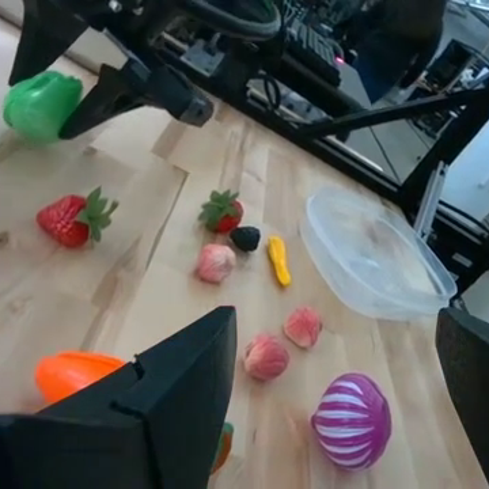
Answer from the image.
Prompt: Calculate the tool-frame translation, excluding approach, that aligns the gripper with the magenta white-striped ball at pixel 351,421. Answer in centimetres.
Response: right 2.1 centimetres and down 13.2 centimetres

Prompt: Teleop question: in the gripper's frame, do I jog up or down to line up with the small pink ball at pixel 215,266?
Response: down

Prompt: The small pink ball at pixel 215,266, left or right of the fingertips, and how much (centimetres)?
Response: left 7.4 centimetres

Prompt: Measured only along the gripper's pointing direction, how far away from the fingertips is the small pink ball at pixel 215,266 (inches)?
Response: 8.4 inches

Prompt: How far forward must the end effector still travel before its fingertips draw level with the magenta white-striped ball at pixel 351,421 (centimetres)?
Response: 11.6 centimetres

